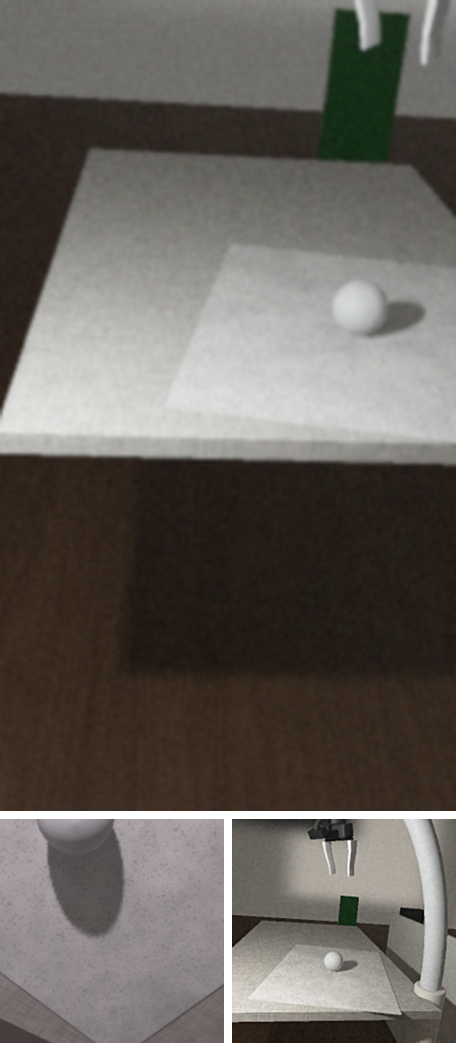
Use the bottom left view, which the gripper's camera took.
- How far into the scene is pixel (101,1024), counting from the camera? In inches, please. Answer in a sentence.
- The depth is 21.0 inches.
- Is pixel (4,894) further away from the camera than pixel (103,828)? Answer yes or no.
- Yes.
- How far away does pixel (24,1003) sit from the point where this was shot? In inches, please. Tell me briefly.
- Close to 20.1 inches.
- What's the length of the vector from pixel (24,1003) to pixel (103,828)? In inches, please. Answer in a sentence.
- I get 9.7 inches.
- What's the as-the-crow-flies distance from pixel (101,1024) to pixel (4,894)? In inches, please. Tell me briefly.
- 8.0 inches
